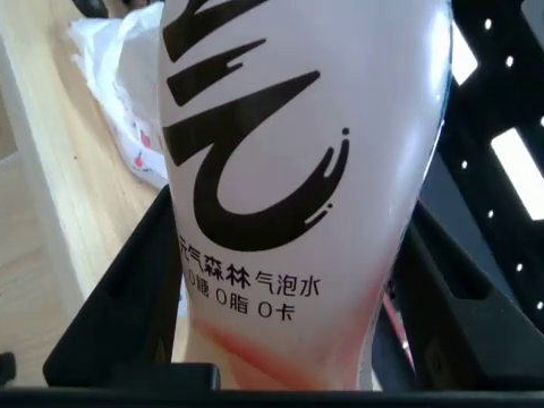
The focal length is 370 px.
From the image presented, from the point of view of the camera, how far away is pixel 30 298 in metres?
0.298

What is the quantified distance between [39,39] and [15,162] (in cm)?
20.5

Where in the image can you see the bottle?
(292,170)

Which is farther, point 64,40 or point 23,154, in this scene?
point 64,40

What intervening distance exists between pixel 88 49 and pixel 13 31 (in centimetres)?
9.3

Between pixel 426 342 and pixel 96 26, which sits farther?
pixel 96 26

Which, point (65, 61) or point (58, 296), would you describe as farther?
point (65, 61)

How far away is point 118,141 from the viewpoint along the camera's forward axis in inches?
19.31

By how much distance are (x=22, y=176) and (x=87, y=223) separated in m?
0.077

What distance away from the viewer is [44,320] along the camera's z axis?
29.3cm

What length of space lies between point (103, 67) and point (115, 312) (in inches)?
19.52

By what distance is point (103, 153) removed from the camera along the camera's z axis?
0.465 meters

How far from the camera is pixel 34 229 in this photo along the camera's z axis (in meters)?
0.307

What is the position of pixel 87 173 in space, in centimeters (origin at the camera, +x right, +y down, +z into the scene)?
(-20.7, -3.4, 40.7)

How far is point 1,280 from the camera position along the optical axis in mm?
305

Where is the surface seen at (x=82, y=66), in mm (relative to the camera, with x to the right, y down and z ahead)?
(-240, -174, 456)

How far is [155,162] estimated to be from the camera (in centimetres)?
50.7

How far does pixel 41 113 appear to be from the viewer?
1.220 feet
